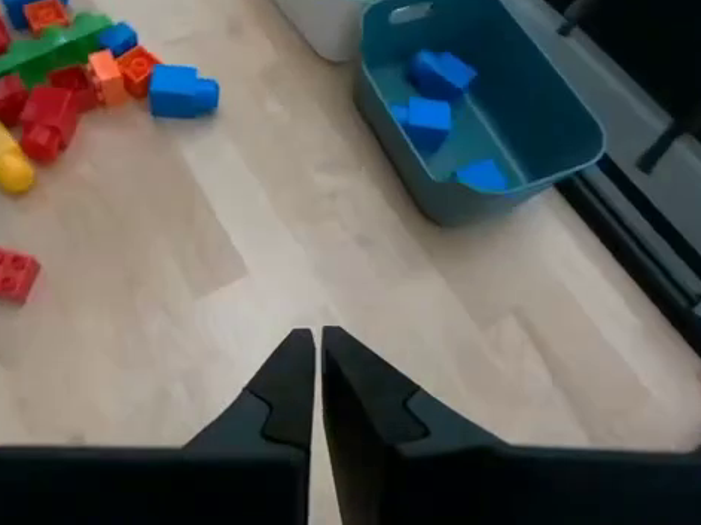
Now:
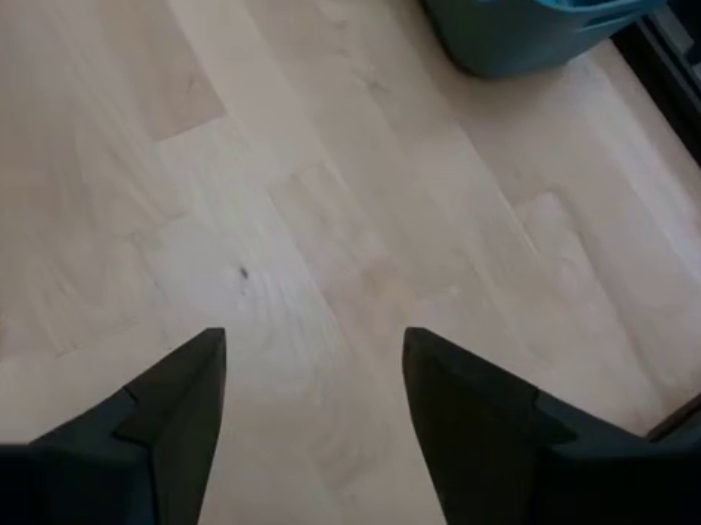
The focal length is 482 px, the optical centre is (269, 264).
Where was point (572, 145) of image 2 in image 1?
[526, 273]
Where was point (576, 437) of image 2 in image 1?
on the gripper
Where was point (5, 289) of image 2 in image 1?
[90, 422]
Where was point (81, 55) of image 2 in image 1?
[139, 236]
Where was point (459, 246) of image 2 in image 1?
[438, 366]
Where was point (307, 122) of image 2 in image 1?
[311, 274]
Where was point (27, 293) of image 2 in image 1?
[106, 425]
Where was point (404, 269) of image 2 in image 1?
hidden
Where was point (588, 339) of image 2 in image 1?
[553, 439]
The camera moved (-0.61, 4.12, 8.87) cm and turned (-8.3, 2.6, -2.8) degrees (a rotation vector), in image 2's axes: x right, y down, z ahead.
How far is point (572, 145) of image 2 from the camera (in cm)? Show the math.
Same point in image 1: (526, 273)
Lens distortion: small
Without the rotation = (526, 273) rotated by (8.3, -2.6, 2.8) degrees = (501, 215)
Disparity in x = 501 - 572 = -71 px
Pixels from centre = 501 - 269 = 232 px
Depth = (focal length · move right - pixels from centre · move ahead) / disparity = (482 · (-0.61) - 232 · 8.87) / (-71) = (-294.02 - 2057.84) / (-71) = -2351.86 / (-71) = 33.1 cm
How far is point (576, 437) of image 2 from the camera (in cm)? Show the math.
Same point in image 1: it moves with the camera, so can't triangulate
Depth ≈ 5.9 cm
